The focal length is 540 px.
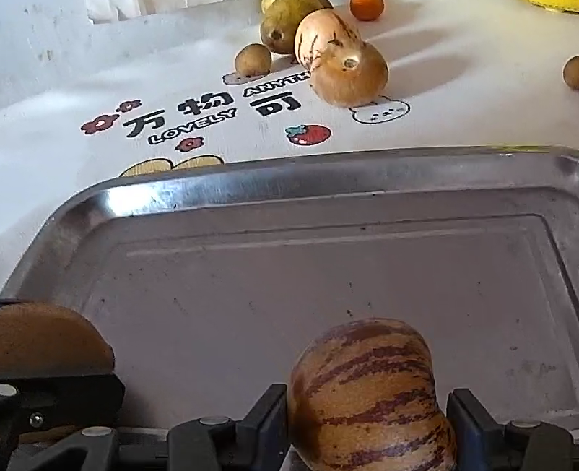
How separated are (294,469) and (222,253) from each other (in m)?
0.120

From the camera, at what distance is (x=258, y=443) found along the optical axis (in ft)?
0.330

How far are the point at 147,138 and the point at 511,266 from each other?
10.21 inches

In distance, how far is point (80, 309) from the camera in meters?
0.243

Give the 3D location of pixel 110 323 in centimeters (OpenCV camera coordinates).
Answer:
(-8.2, 3.8, 23.3)

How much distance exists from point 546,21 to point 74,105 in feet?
1.470

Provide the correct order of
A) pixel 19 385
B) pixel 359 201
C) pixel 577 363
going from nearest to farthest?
pixel 19 385 < pixel 577 363 < pixel 359 201

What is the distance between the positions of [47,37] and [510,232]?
1.498 ft

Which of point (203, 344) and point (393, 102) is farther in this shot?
point (393, 102)

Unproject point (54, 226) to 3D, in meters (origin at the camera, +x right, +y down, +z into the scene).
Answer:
(-0.130, -0.006, 0.279)

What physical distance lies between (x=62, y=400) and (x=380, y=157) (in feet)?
0.618

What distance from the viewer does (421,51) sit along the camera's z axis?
423 millimetres

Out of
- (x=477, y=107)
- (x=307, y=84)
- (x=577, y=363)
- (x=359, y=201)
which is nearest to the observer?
(x=577, y=363)

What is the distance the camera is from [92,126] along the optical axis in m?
0.403

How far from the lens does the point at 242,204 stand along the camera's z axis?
0.930ft

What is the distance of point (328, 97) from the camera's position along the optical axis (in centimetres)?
34.7

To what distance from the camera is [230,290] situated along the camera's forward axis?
23.6 cm

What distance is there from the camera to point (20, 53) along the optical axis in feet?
1.522

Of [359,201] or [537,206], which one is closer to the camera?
[537,206]

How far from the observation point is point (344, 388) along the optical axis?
0.385 ft

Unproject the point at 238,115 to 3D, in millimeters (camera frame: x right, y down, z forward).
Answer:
(-37, -83, 371)

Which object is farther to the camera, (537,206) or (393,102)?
(393,102)

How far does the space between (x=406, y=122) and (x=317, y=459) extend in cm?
25.6
